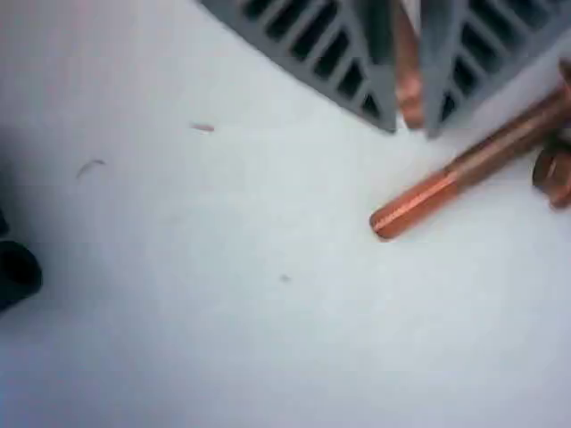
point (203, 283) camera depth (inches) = 9
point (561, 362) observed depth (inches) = 10
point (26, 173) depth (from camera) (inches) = 9
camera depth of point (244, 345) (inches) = 9
